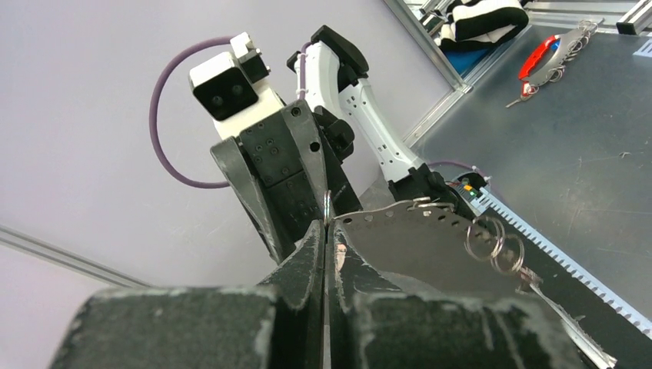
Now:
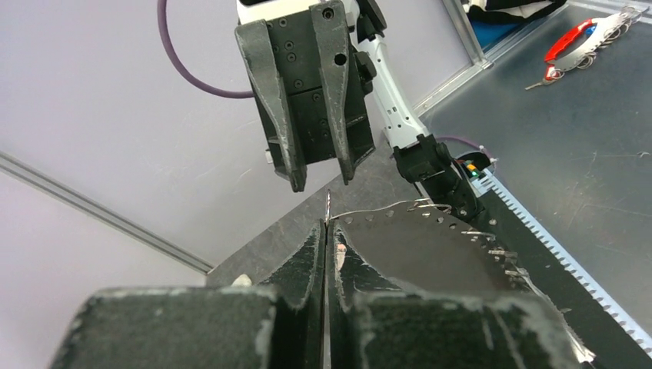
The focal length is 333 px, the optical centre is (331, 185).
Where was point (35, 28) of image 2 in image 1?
[54, 122]
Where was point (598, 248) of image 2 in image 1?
[600, 251]
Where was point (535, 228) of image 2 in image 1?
[537, 239]
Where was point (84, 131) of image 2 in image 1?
[101, 205]
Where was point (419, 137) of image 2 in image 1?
[410, 170]
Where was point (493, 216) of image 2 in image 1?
[495, 231]
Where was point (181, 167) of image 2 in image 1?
[193, 227]
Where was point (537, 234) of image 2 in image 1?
[539, 244]
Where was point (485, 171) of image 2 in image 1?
[481, 190]
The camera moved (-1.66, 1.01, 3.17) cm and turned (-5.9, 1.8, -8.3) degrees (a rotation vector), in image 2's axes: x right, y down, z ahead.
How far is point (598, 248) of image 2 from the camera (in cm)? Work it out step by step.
Same point in image 1: (600, 251)
Lens distortion: small
Without the rotation = (600, 251) rotated by (5.9, -1.8, 8.3) degrees = (569, 250)
Disparity in x = 569 - 598 = -29 px
Pixels from centre = 569 - 331 = 238 px
Depth = (focal length × move right - pixels from centre × move ahead) / disparity = (333 × (-1.66) - 238 × 3.17) / (-29) = (-552.78 - 754.46) / (-29) = -1307.24 / (-29) = 45.1 cm
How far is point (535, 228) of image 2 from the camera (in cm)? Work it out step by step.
Same point in image 1: (537, 239)
Lens distortion: small
Without the rotation = (537, 239) rotated by (5.9, -1.8, 8.3) degrees = (513, 231)
Disparity in x = 513 - 535 = -22 px
Pixels from centre = 513 - 331 = 182 px
Depth = (focal length × move right - pixels from centre × move ahead) / disparity = (333 × (-1.66) - 182 × 3.17) / (-22) = (-552.78 - 576.94) / (-22) = -1129.72 / (-22) = 51.4 cm
